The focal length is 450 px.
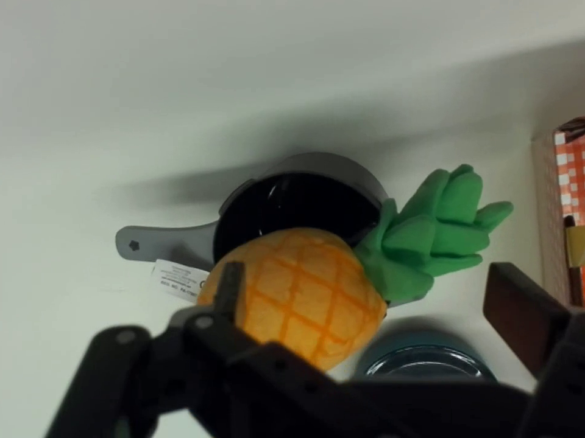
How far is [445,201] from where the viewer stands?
0.228 meters

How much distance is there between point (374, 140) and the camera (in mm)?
331

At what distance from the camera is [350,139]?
1.089ft

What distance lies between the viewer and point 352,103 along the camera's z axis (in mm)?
325

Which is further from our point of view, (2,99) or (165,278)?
(2,99)

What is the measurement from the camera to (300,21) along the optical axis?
0.313 meters

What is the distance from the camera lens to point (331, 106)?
326mm

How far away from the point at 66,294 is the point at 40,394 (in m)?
0.114

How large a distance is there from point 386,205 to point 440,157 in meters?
0.113

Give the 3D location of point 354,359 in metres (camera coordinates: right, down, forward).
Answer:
(0.051, 0.117, 0.374)

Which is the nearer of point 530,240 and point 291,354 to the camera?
point 291,354

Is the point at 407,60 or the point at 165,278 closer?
the point at 165,278

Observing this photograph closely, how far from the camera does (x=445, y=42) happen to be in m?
0.310

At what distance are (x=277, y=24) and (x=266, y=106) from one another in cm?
5.7

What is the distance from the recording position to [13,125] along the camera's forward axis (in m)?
0.348

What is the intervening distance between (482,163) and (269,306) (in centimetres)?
20.8

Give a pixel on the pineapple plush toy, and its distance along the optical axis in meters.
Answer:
(300, 292), 0.210 meters

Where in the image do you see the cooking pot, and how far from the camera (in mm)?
(300,201), 256 mm

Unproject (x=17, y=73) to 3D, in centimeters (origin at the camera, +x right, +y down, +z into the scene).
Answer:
(-21.1, -11.2, 33.7)
